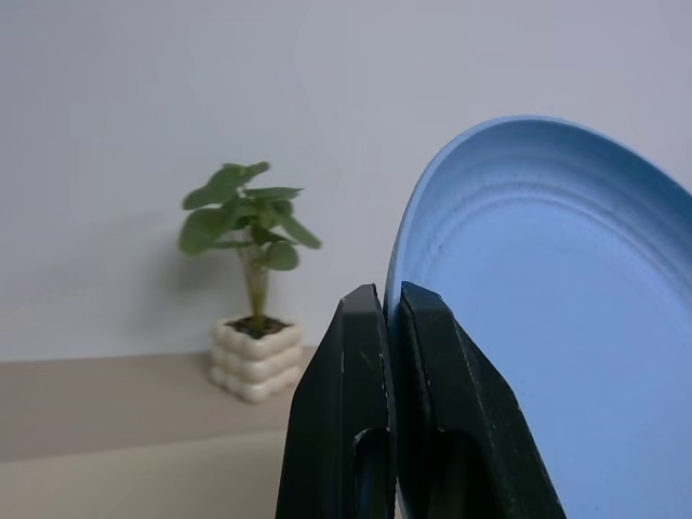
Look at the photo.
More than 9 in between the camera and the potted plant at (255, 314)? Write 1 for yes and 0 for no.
1

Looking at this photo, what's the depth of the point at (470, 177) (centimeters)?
About 15.0 cm

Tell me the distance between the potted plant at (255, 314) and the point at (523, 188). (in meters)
About 0.416 m

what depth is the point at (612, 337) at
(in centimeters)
About 15.7 cm

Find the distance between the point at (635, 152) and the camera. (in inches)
About 6.9 in

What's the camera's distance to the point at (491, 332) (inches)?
About 5.2 in

